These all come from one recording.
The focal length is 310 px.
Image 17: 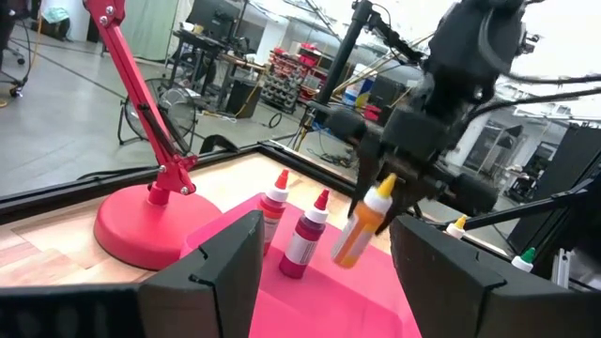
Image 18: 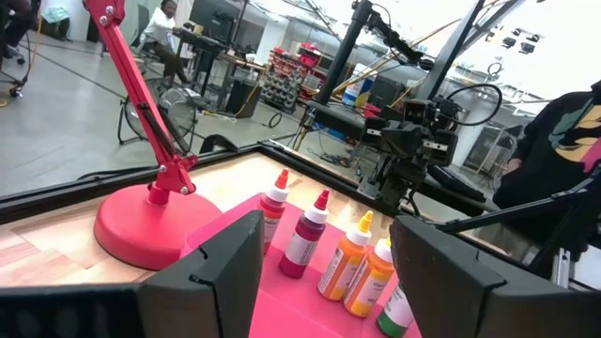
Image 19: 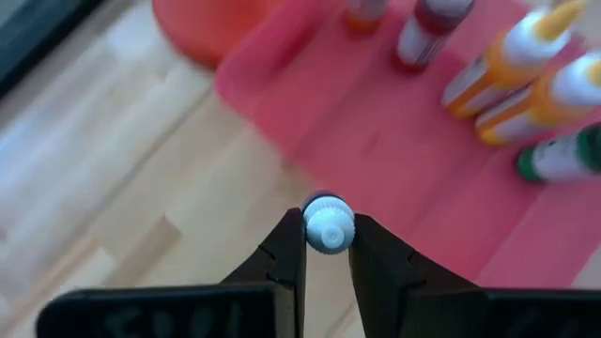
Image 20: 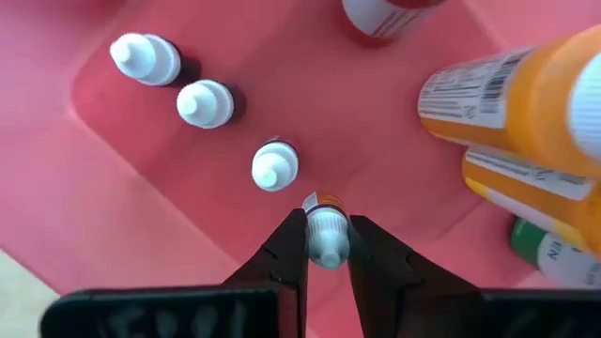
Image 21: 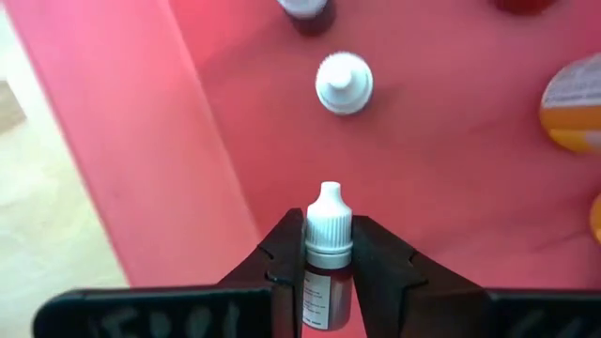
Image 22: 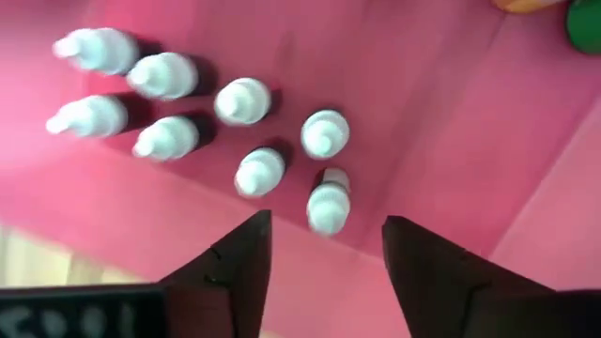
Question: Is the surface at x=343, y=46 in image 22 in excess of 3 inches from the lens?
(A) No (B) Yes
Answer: (B) Yes

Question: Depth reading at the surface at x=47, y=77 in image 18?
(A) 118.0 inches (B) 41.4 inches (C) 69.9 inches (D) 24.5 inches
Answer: (A) 118.0 inches

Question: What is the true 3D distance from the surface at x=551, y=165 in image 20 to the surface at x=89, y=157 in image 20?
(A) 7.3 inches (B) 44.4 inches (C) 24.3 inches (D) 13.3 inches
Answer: (A) 7.3 inches

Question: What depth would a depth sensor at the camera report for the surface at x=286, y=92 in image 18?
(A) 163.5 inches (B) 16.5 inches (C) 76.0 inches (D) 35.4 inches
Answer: (A) 163.5 inches

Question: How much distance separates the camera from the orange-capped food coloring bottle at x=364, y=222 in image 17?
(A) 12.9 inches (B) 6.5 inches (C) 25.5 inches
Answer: (A) 12.9 inches

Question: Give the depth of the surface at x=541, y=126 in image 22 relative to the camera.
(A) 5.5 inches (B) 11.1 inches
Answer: (A) 5.5 inches

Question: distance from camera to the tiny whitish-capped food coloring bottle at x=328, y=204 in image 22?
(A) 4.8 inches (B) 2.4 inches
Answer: (A) 4.8 inches

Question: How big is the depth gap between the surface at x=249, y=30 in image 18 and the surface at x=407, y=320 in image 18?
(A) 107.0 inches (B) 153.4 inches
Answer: (B) 153.4 inches

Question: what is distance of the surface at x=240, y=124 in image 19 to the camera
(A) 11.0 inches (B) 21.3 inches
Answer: (A) 11.0 inches

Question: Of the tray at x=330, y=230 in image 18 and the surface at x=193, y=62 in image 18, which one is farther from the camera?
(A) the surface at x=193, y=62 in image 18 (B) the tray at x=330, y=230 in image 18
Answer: (A) the surface at x=193, y=62 in image 18

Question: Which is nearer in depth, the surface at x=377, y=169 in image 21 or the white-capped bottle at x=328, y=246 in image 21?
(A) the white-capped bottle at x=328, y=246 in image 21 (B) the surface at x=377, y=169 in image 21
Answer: (A) the white-capped bottle at x=328, y=246 in image 21

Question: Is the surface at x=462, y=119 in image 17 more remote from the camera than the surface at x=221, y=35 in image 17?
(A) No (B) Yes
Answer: (A) No

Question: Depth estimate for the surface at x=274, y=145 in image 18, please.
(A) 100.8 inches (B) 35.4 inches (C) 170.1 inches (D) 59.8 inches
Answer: (B) 35.4 inches

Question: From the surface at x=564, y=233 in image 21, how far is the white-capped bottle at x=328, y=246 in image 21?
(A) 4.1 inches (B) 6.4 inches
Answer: (A) 4.1 inches

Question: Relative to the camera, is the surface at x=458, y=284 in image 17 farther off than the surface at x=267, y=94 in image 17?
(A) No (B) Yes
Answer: (A) No

